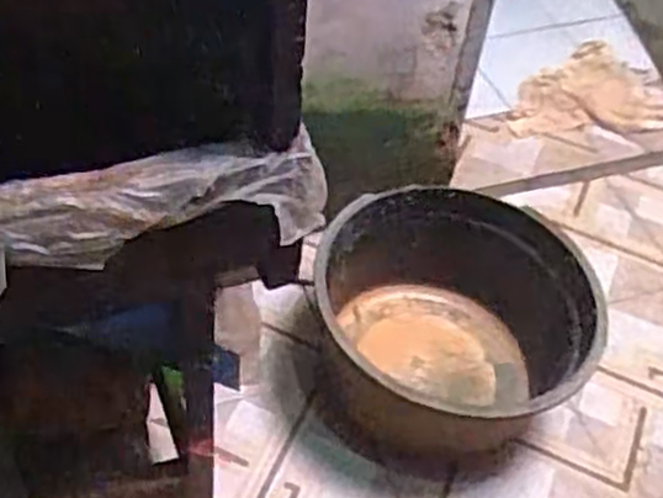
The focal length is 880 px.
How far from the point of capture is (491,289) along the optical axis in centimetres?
186.5

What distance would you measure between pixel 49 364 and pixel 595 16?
6.319ft

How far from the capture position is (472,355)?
1801 millimetres

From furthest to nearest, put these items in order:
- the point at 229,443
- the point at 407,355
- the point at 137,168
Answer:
the point at 407,355, the point at 229,443, the point at 137,168

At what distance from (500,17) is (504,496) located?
55.81 inches

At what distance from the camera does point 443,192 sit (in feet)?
5.64

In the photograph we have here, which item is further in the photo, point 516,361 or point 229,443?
point 516,361

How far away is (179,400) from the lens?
47.28 inches

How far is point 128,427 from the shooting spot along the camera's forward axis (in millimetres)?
1240

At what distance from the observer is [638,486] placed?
5.546 feet

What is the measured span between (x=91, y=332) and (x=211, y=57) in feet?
1.39

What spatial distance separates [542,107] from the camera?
220.4 cm

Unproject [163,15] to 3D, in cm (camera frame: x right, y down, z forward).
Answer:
(-14.5, -20.1, 74.3)

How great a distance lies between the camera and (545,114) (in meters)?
2.20

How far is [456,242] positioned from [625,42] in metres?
0.99

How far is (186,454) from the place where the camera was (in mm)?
1244

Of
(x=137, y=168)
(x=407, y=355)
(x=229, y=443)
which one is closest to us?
(x=137, y=168)

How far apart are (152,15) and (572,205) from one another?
1527 mm

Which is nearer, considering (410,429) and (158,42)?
(158,42)

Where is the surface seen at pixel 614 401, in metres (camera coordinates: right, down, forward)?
(0.538, 0.291, 1.782)

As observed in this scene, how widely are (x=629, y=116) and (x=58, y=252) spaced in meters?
1.81

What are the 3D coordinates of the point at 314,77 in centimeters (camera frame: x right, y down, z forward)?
(-3.4, -32.1, 164.1)

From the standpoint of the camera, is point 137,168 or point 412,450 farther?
point 412,450
